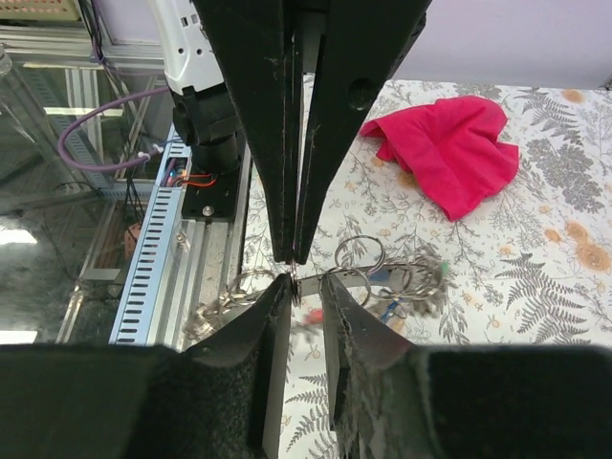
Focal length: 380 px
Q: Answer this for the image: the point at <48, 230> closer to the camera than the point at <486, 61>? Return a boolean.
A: True
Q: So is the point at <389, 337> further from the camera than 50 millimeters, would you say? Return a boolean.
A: True
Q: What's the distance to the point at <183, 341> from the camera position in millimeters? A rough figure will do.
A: I'd estimate 406 millimeters.
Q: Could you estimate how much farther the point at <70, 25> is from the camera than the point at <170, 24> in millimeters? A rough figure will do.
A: Around 367 millimeters, I think.
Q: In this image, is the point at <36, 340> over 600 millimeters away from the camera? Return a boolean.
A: False
